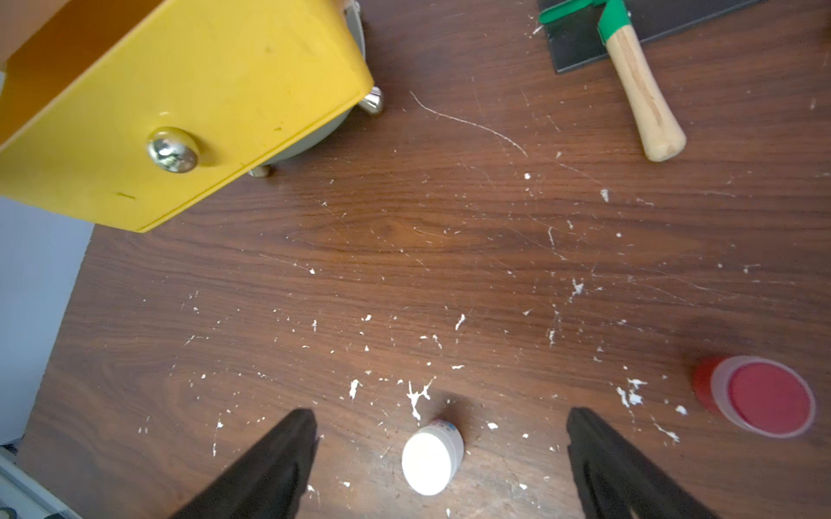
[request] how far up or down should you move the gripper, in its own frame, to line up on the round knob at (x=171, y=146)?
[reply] Up 69 mm.
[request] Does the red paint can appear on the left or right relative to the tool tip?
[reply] Right.
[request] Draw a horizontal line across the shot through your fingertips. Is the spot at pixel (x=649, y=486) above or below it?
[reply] Below.
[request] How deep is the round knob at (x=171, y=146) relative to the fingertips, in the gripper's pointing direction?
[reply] 103 mm.
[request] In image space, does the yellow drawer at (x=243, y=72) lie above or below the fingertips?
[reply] Above.
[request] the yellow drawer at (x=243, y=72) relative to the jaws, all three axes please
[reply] Left 94 mm; up 102 mm; forward 107 mm.
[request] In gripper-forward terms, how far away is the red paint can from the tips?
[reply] 39 mm.
